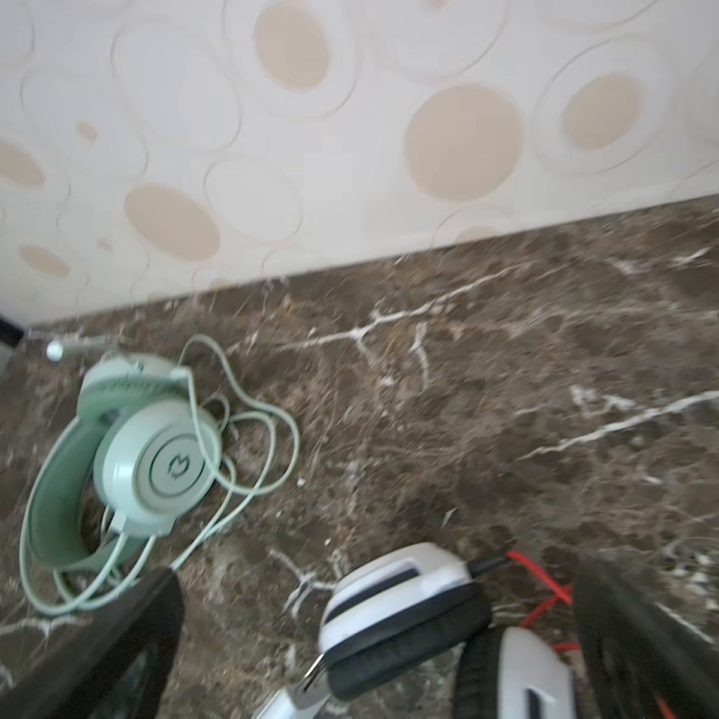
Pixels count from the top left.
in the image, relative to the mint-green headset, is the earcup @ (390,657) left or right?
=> right
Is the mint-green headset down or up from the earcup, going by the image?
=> up
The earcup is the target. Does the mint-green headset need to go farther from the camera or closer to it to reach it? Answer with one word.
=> closer
